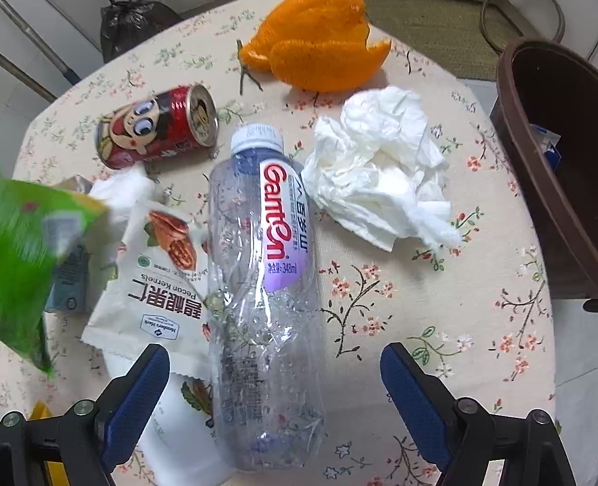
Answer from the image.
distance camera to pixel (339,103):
0.196 m
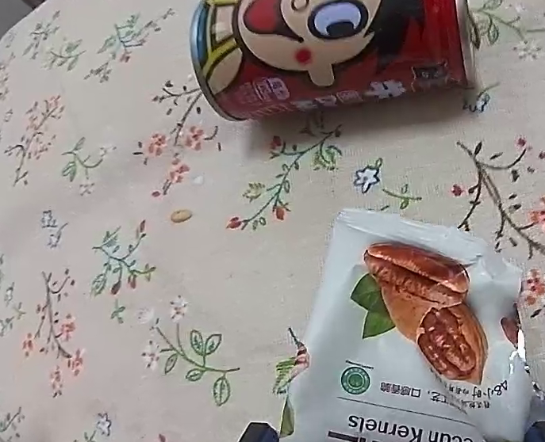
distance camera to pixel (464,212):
0.141 m
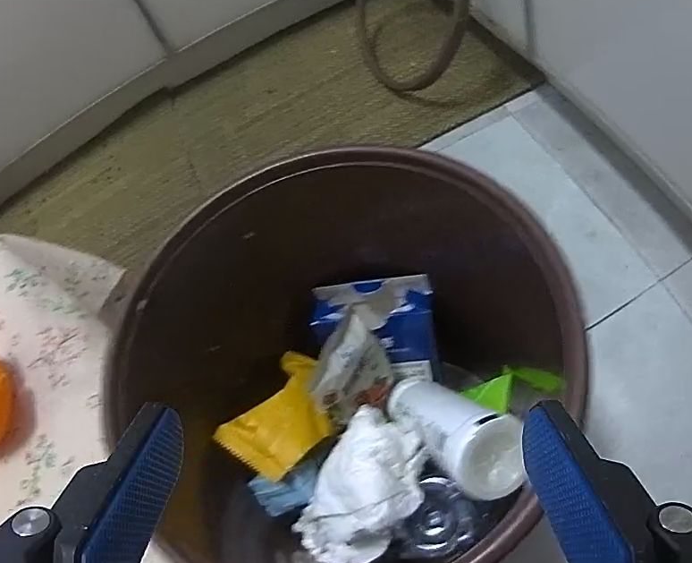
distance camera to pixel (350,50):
0.820 m
